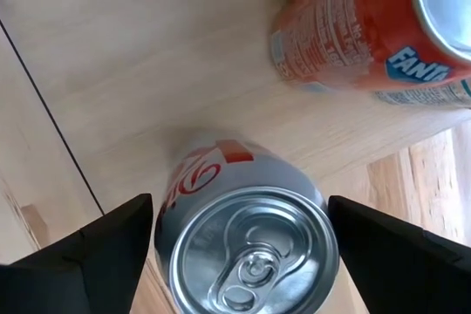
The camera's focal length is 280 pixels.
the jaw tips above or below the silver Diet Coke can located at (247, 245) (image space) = above
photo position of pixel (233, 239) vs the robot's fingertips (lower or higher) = lower
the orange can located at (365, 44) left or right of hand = right
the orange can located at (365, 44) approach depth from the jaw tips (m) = 0.011
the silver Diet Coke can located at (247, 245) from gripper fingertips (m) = 0.024
